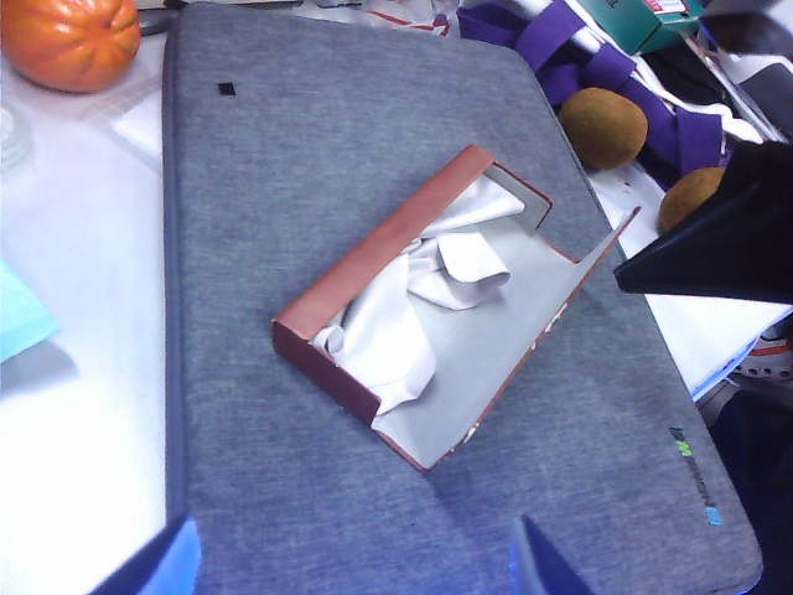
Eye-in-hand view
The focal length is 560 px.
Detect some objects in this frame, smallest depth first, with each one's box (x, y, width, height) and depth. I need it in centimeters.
light blue object: [0, 260, 58, 102]; 23.2 cm
white cloth: [312, 175, 212, 240]; 26.8 cm
brown cardboard box: [273, 145, 363, 326]; 28.9 cm
orange pumpkin: [0, 0, 140, 92]; 30.5 cm
gray fabric mat: [164, 4, 596, 591]; 33.3 cm
brown kiwi fruit: [559, 88, 89, 82]; 43.2 cm
purple strap: [457, 0, 265, 174]; 46.0 cm

